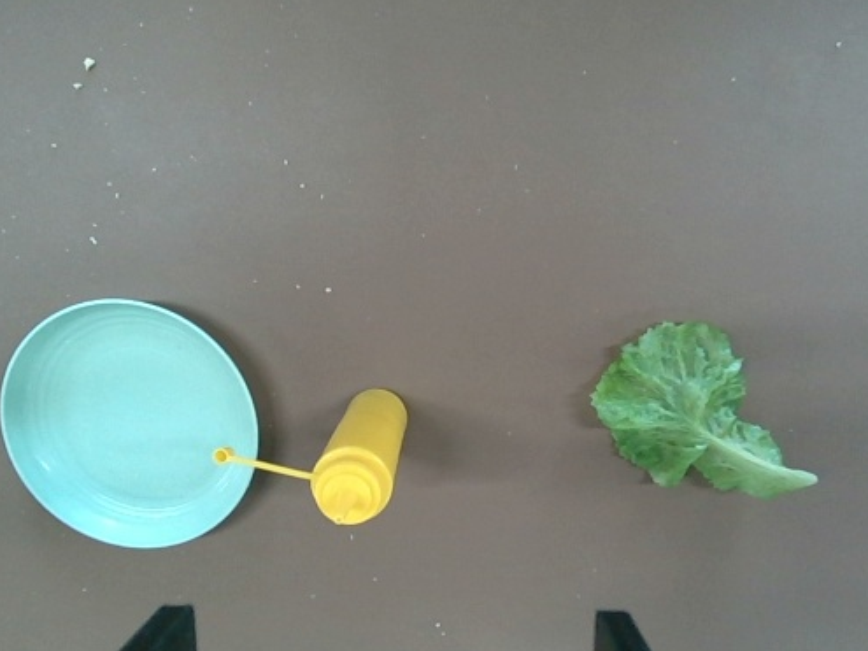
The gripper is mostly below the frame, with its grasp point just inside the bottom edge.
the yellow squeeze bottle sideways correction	3.8 centimetres left.
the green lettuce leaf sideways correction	18.1 centimetres right.
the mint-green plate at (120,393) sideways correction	24.1 centimetres left.
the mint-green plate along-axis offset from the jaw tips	37.0 centimetres.
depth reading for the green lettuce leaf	50.3 centimetres.
